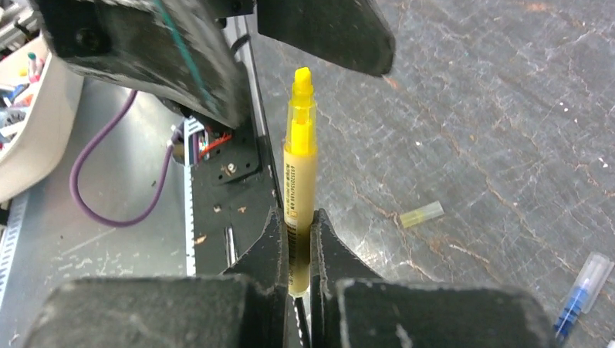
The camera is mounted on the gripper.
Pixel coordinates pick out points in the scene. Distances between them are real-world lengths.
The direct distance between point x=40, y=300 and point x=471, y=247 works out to 0.556 m.
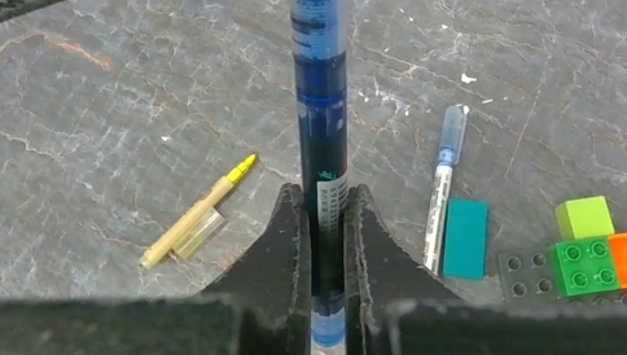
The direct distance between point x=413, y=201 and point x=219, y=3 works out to 0.221 m.
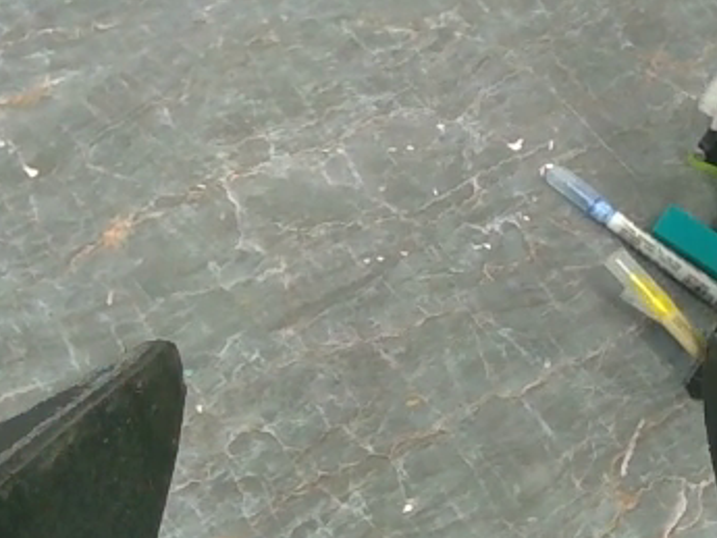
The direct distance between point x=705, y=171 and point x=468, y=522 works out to 0.271 m.
